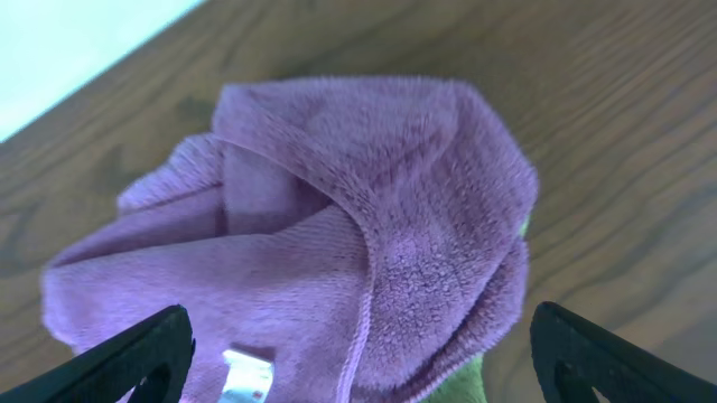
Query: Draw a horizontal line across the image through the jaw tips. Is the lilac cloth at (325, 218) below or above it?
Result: In the image, the lilac cloth at (325, 218) is above the jaw tips.
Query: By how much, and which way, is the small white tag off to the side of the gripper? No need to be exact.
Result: 2 inches left or so.
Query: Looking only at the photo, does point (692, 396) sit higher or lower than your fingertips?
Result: Point (692, 396) is lower in the photo.
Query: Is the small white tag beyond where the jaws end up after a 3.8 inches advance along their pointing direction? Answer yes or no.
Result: No.
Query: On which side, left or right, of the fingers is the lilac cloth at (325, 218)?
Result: From what I can see, left.
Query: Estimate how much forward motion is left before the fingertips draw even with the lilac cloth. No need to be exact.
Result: Estimated 2 inches.
